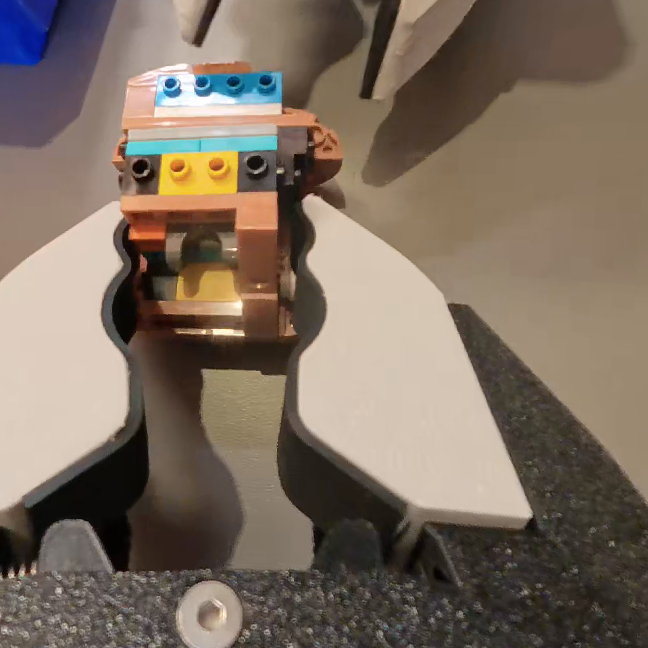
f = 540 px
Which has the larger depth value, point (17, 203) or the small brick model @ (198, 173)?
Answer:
point (17, 203)
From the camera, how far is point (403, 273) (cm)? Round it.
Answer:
10 cm
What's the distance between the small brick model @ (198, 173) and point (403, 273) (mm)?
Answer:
45 mm
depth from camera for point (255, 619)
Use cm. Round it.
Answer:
5 cm
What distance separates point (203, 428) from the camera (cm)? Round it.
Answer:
15 cm
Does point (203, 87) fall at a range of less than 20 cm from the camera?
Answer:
yes
